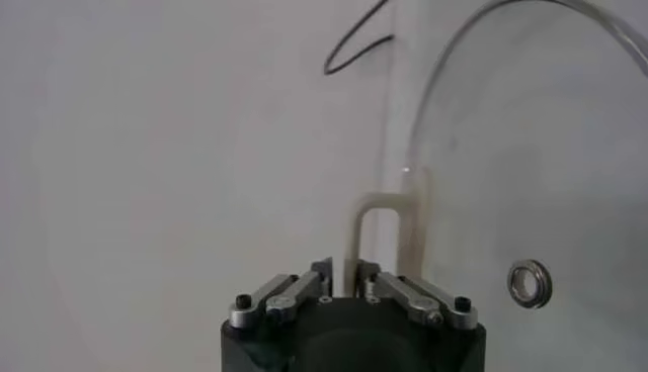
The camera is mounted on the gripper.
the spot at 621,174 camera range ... 162 mm.
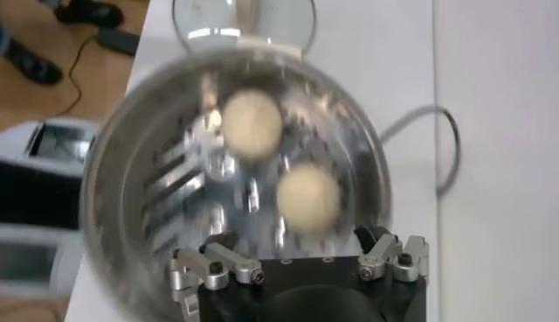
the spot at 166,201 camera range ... 336 mm.
